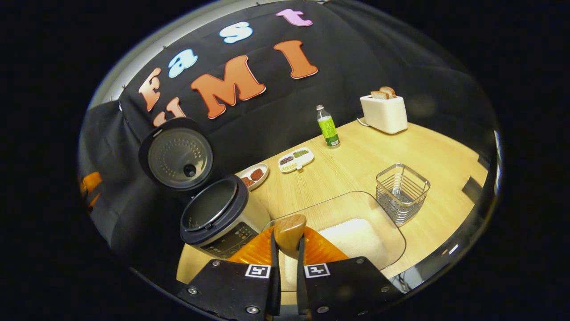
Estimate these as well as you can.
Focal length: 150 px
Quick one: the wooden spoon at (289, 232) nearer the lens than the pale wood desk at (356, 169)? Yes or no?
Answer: yes
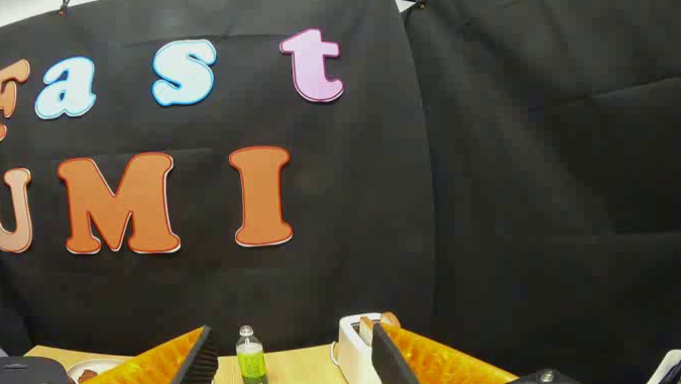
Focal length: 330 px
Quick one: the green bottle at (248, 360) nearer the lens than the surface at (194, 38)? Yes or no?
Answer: yes
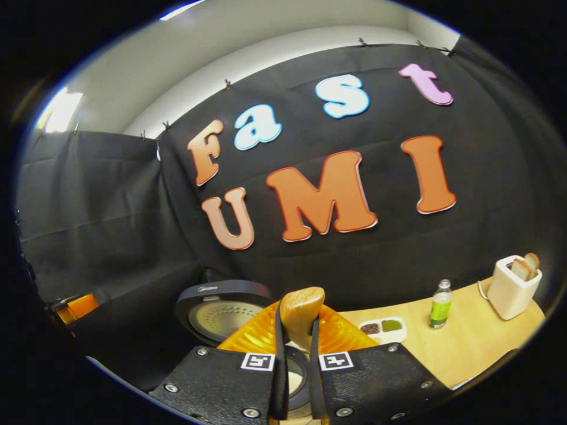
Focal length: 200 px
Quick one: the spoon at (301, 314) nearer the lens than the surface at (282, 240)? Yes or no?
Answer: yes
